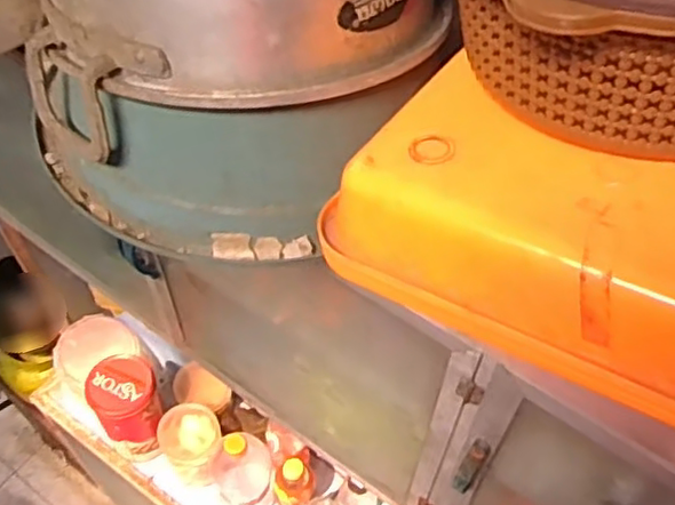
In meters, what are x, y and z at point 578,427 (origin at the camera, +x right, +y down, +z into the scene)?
(0.144, 0.105, 0.434)

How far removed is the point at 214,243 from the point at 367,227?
118 mm

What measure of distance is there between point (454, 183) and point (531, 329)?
0.078m

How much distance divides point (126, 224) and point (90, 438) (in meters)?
0.859

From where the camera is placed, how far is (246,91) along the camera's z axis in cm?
39.4

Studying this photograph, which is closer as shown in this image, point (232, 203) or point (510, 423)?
point (232, 203)

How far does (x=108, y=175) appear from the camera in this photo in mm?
456

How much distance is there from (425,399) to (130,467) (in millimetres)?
787

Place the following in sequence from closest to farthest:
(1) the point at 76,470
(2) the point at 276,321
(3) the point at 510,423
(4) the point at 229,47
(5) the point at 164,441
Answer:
(4) the point at 229,47
(3) the point at 510,423
(2) the point at 276,321
(5) the point at 164,441
(1) the point at 76,470

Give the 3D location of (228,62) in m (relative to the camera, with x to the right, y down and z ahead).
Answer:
(-0.057, -0.098, 0.390)

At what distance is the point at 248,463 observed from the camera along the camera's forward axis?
3.734 ft

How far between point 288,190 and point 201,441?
0.760 meters

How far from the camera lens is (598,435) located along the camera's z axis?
0.426 metres

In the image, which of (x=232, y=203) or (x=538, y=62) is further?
(x=232, y=203)

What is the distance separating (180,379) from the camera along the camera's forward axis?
3.902 ft

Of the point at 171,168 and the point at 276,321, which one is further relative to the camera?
the point at 276,321

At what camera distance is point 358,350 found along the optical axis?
553 millimetres

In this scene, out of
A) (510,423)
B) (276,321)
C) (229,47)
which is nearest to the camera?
(229,47)

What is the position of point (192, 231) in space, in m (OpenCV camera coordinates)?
(-0.088, -0.013, 0.447)

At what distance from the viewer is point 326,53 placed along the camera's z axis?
40.0 cm

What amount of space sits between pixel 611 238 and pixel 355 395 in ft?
1.132

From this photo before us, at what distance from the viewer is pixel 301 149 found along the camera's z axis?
1.366ft

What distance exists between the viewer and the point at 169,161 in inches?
16.79
